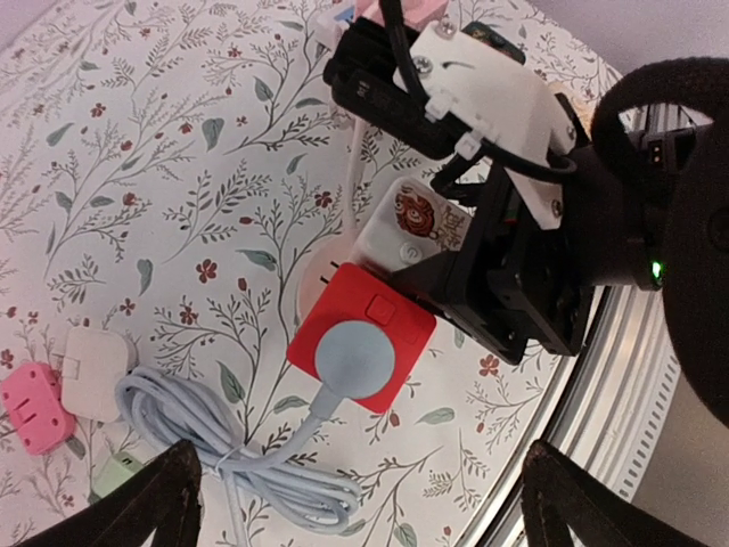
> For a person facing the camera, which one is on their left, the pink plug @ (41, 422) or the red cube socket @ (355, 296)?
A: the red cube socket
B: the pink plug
A: the red cube socket
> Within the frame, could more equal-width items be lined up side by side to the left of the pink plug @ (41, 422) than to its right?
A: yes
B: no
B: no
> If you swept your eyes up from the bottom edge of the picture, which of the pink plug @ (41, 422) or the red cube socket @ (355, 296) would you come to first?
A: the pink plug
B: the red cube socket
A: the pink plug
